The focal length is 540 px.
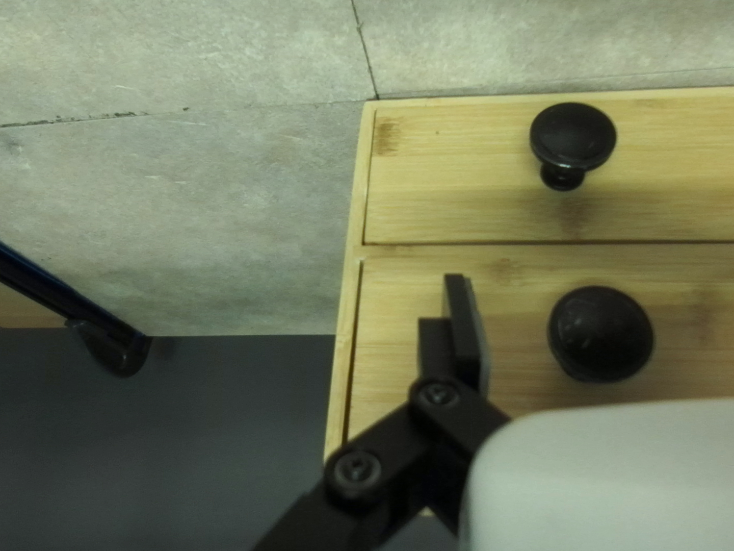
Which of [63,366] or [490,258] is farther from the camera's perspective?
[63,366]

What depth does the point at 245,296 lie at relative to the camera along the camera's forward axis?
472mm

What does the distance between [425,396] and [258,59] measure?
186 mm

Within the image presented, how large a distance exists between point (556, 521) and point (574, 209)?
15.9 centimetres

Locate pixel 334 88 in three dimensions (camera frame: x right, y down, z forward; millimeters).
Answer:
(-14, -85, 248)

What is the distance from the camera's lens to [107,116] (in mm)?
282

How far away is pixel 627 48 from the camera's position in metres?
0.21

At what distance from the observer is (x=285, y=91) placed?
0.25m

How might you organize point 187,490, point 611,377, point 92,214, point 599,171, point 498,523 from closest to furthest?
1. point 498,523
2. point 611,377
3. point 599,171
4. point 92,214
5. point 187,490

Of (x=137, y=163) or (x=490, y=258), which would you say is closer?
(x=490, y=258)

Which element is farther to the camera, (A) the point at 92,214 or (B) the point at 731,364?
(A) the point at 92,214

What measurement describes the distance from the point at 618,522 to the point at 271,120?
0.25m

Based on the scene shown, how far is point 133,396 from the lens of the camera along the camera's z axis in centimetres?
61.0

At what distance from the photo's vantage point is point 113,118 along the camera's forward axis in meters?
0.28

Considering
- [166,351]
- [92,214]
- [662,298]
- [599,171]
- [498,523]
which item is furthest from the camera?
[166,351]

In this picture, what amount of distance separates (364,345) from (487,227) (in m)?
0.07

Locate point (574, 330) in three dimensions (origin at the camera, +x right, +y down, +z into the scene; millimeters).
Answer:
(62, 17, 160)

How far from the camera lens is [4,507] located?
58.9 centimetres

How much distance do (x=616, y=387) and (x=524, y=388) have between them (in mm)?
29

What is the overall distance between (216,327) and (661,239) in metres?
0.44

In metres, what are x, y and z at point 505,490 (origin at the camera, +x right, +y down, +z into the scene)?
(0.018, 0.028, 0.070)

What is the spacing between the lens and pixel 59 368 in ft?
2.11

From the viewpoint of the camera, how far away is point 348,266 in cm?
20.9
